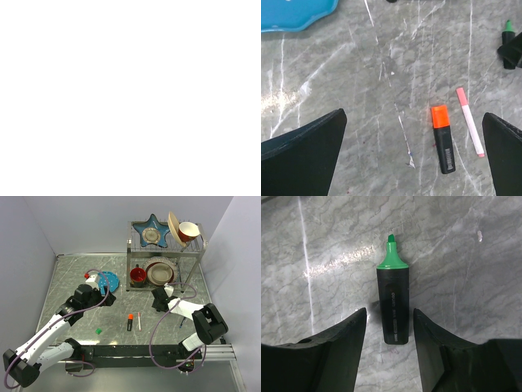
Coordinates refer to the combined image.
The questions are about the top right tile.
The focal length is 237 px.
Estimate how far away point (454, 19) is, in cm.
42.3
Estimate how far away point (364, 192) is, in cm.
32.0
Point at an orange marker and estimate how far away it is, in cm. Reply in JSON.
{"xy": [442, 142], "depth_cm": 36.3}
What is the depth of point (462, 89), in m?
0.398
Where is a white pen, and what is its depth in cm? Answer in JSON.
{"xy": [470, 122], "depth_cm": 39.9}
